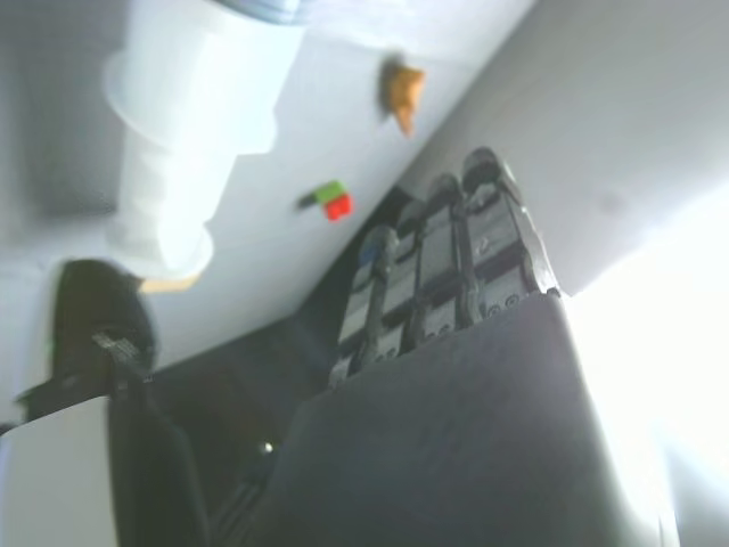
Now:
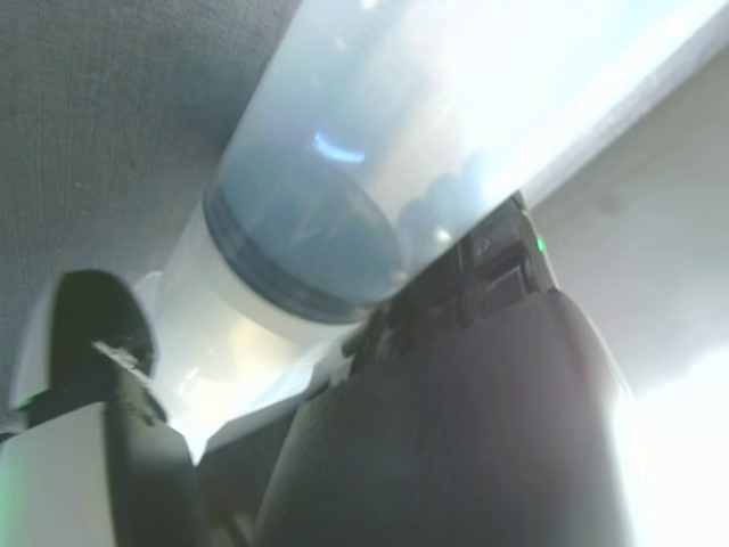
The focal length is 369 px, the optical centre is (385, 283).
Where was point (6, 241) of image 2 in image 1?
out of view
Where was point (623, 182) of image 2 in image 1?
[592, 29]
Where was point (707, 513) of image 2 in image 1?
[679, 359]
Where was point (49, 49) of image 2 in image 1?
out of view
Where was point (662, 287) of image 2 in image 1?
[633, 138]
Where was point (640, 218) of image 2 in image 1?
[610, 66]
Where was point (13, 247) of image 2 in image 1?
out of view
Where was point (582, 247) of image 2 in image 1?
[556, 107]
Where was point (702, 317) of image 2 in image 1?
[671, 164]
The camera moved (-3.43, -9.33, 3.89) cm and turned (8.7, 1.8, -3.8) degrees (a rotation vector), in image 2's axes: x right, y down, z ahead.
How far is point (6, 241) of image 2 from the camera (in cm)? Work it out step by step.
Match in image 1: out of view, so can't triangulate
Depth by eye ~ 11.0 cm
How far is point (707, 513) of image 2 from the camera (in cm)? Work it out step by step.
Match in image 1: (679, 359)
Lens distortion: too large to triangulate
Depth by eye ~ 49.4 cm
